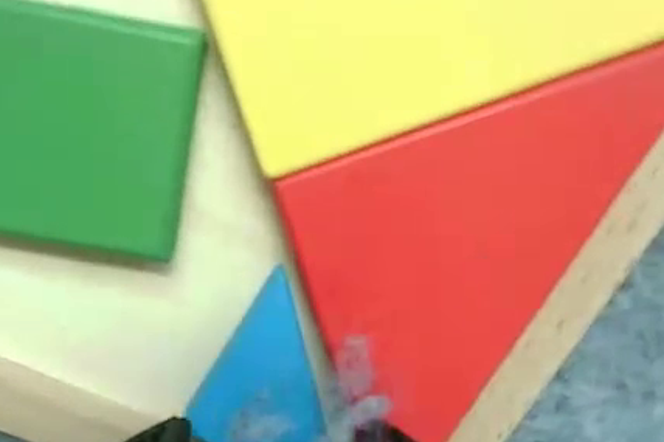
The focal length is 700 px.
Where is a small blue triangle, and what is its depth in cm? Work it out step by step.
Location: (258, 394)
Edge pixels: (189, 419), (316, 384)
Apparent size = √((316 − 189)² + (419 − 384)²) = 132 px
Real size ≈ 2.4 cm
Distance = focal length × real size / apparent size = 700 × 2.4 / 132 = 12.7 cm
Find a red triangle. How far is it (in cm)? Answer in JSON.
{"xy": [466, 247], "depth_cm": 11.1}
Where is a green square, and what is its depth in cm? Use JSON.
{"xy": [75, 124], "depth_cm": 10.4}
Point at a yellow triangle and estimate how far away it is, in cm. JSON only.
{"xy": [419, 30], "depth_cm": 9.9}
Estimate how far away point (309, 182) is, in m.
0.107
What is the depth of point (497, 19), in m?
0.098
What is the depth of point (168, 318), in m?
0.124
